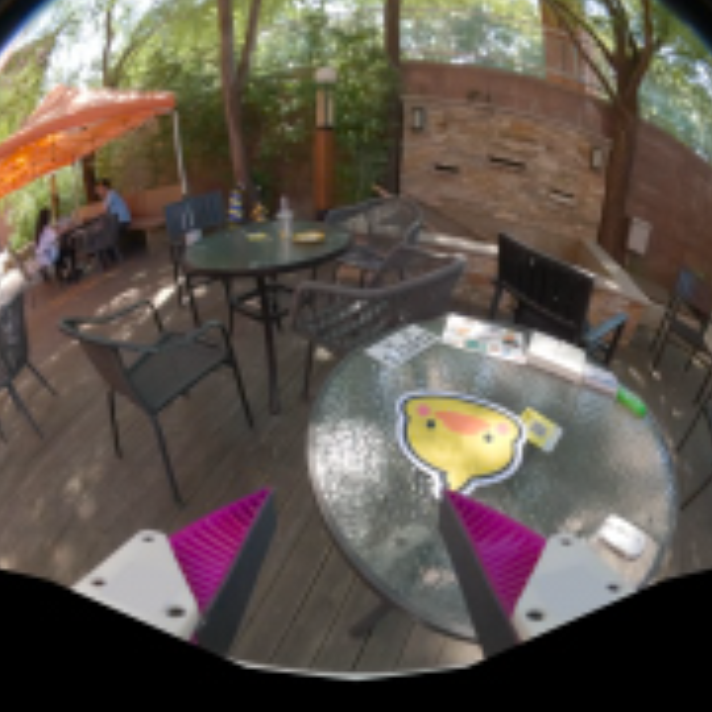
depth at the black chair at (539, 290): 4 ft
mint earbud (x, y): Can't see any mint earbud
estimated 3D distance, point (452, 92) to point (464, 235): 6 ft
point (120, 211) z-depth: 11 ft
